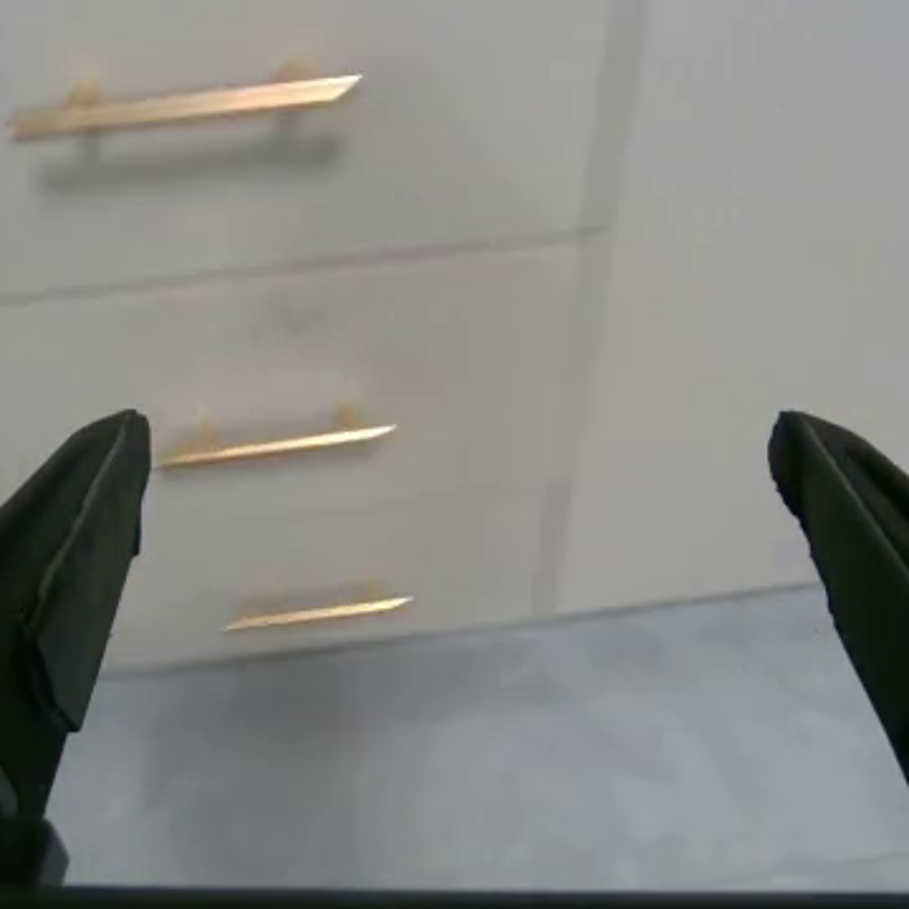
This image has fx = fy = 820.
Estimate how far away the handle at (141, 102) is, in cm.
36.3
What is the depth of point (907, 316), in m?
0.529
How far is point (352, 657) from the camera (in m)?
0.893
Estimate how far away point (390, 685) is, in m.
0.869
